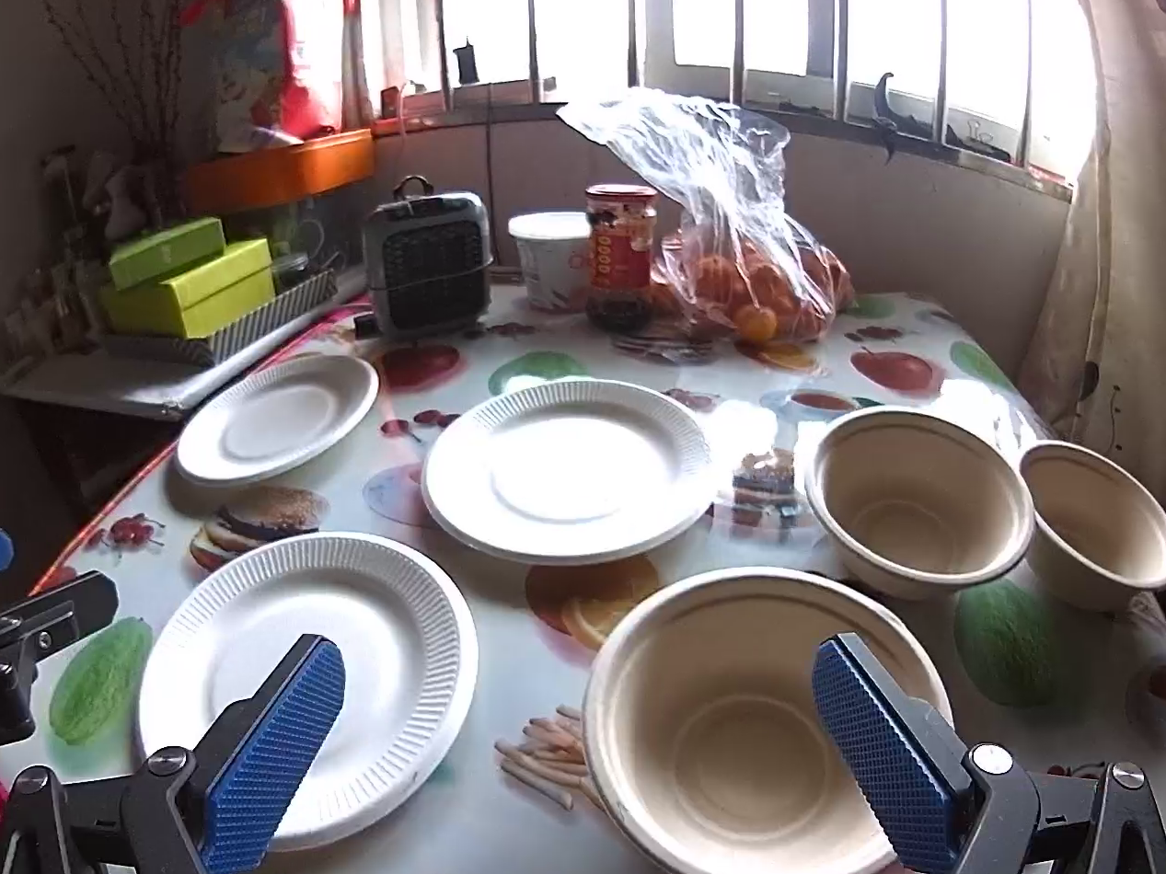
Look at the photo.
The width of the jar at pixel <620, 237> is 5.7 cm.
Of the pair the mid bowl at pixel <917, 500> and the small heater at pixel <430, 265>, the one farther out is the small heater.
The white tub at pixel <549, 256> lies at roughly 52.9 cm from the camera.
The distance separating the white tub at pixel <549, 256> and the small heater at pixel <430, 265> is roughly 12.1 cm.
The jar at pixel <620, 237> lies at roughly 47.1 cm from the camera.
